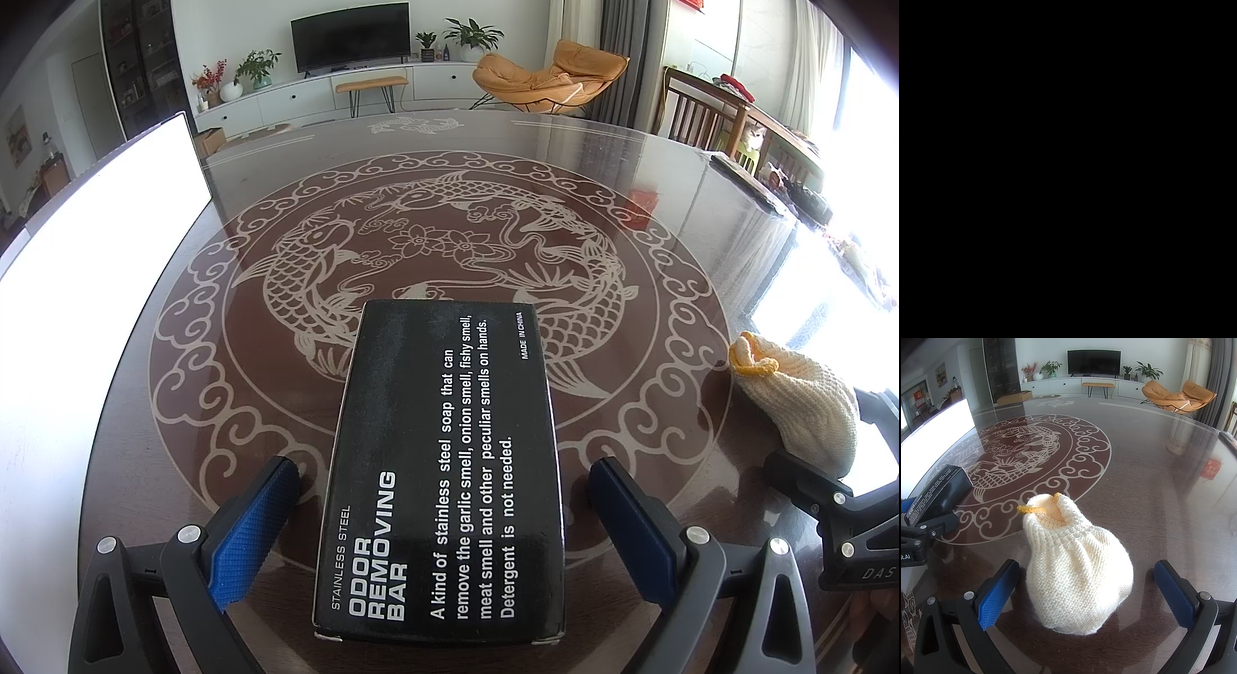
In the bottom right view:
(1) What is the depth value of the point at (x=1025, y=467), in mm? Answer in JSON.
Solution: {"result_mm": 195}
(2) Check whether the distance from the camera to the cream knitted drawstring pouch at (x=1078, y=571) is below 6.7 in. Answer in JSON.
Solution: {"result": true}
